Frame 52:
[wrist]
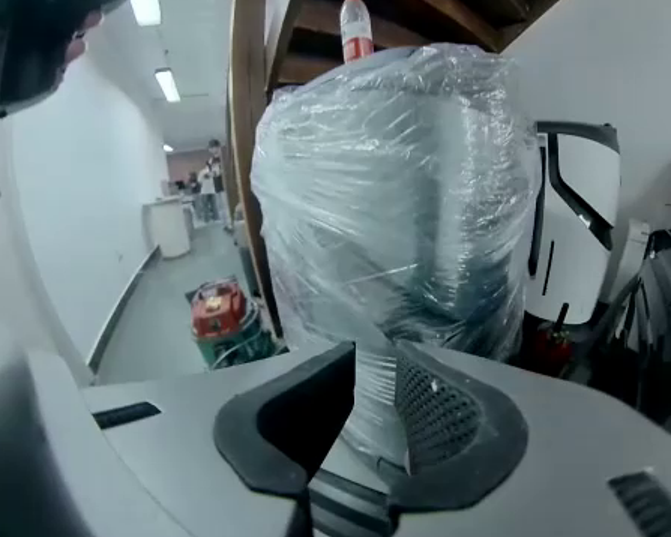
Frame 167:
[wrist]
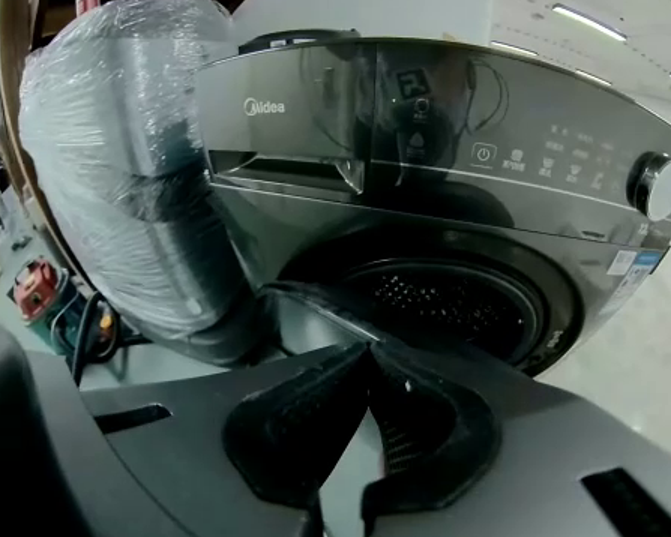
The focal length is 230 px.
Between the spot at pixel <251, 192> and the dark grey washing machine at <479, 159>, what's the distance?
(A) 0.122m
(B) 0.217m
B
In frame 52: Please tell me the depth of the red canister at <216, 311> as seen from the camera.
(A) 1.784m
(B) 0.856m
B
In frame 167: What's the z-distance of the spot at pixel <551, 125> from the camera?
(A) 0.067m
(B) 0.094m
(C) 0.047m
B
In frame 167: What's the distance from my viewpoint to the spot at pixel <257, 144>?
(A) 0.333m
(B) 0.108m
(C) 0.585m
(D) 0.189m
D
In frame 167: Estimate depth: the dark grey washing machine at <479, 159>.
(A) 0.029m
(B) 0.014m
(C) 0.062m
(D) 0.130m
D
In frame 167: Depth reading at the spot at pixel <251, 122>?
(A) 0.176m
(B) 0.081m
A
